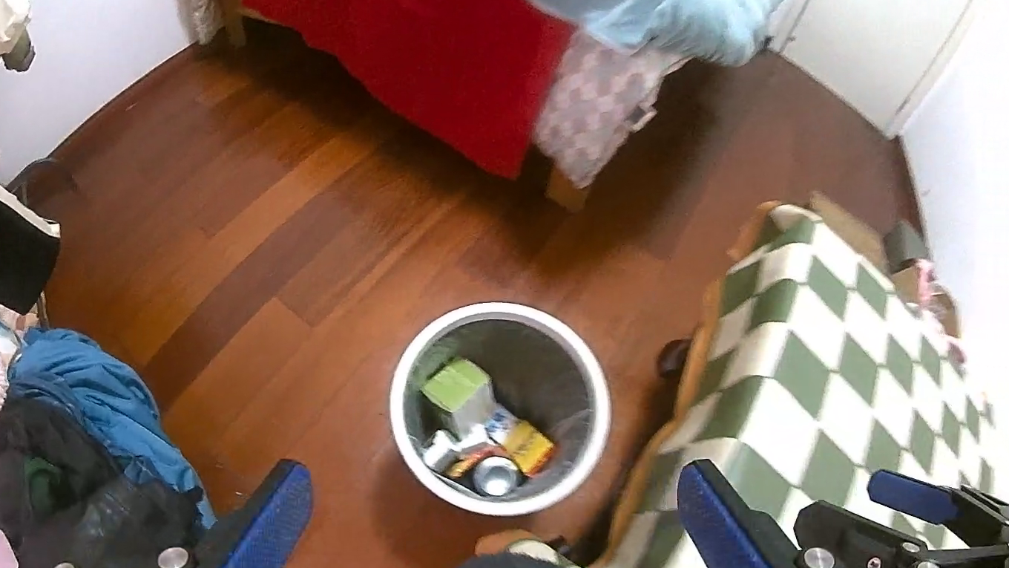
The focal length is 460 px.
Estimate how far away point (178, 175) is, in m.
0.94
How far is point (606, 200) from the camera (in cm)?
104.7
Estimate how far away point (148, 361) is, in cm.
73.1
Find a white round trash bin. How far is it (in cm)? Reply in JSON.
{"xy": [548, 379], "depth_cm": 61.7}
